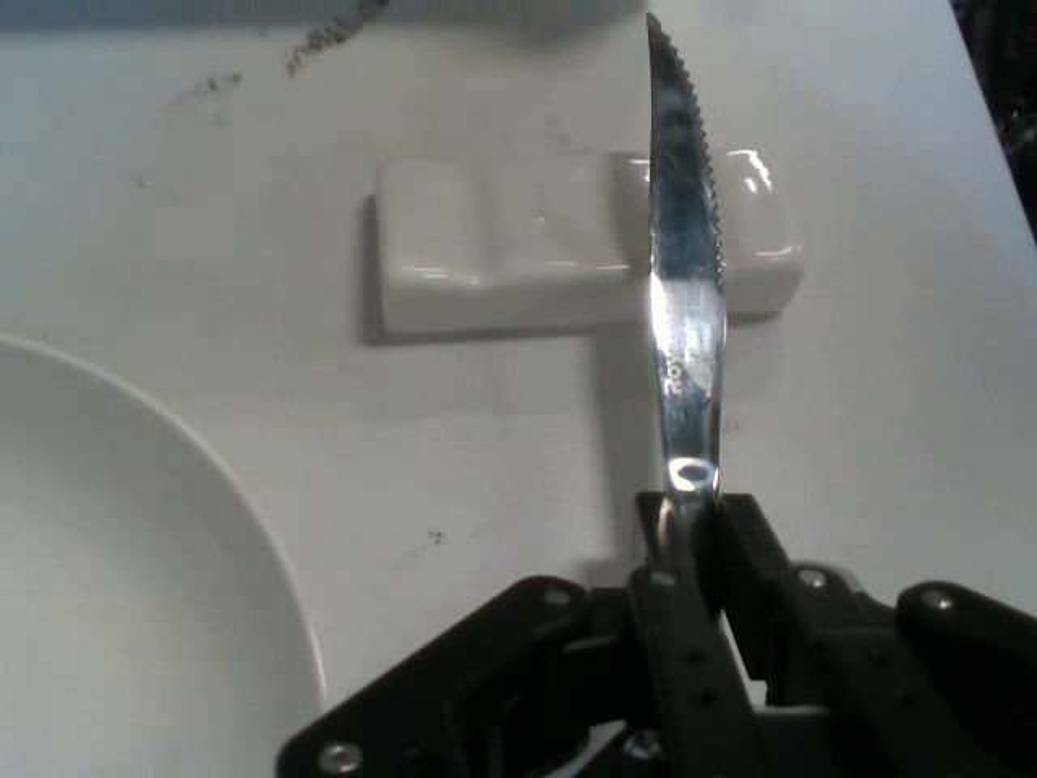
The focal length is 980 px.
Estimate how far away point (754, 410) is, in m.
0.246
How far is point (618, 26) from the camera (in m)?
0.292
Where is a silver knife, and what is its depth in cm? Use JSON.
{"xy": [686, 282], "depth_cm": 19.3}
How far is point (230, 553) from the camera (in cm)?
19.4
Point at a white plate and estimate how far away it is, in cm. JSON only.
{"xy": [159, 657], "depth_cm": 20.0}
